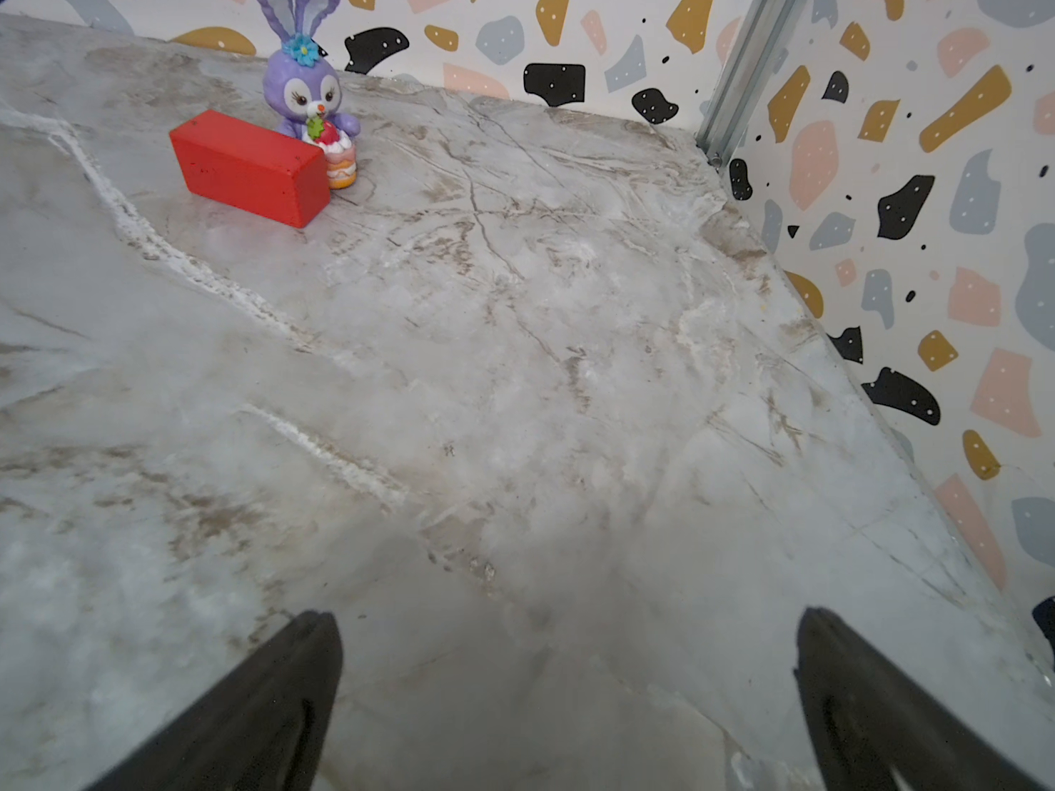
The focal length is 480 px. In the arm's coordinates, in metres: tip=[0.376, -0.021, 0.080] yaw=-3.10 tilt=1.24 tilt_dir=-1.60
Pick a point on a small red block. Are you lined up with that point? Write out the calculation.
Small red block: pixel (247, 168)
Spot straight below the gripper: (521, 710)
Offset right in the image ≈ -0.148 m
Offset up in the image ≈ 0.182 m
Image right, in the arm's axes = (cos(yaw), sin(yaw)) = (cos(-3.10), sin(-3.10)) = (-0.999, -0.042)
Image up, in the arm's axes = (-sin(yaw), cos(yaw)) = (0.042, -0.999)
Move = offset right · image right + offset up · image up = -0.148 · (-0.999, -0.042) + 0.182 · (0.042, -0.999) = (0.155, -0.176) m
New position = tip + move = (0.376, -0.021) + (0.155, -0.176) = (0.531, -0.197) m
Length of the move = √(0.155² + (-0.176)²) = 0.235 m
Lined up (within 0.02 m)? 0.235 ≥ 0.02, so no
